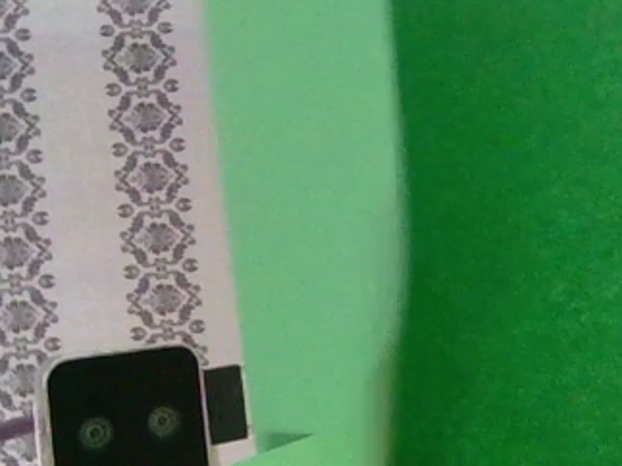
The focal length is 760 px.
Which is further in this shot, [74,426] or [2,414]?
[2,414]

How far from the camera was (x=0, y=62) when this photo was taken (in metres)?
0.74

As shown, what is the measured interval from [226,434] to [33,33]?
2.078ft

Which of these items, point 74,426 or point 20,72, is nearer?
point 74,426

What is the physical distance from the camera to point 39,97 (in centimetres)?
74.5

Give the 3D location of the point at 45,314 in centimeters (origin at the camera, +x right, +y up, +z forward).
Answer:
(-25.0, -7.7, 72.5)

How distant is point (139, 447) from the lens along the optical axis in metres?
0.21

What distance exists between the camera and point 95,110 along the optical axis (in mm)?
751

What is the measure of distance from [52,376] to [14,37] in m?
0.62

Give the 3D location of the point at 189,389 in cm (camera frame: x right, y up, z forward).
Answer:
(-3.5, -4.5, 21.9)

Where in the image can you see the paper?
[565,164]

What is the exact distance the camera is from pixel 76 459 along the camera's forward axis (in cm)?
20.6

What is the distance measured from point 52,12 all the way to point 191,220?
24.4 cm

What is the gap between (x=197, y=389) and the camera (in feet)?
0.72

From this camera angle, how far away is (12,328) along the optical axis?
72.0 centimetres

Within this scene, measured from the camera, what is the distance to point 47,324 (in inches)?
28.52

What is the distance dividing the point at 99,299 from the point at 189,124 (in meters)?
0.19
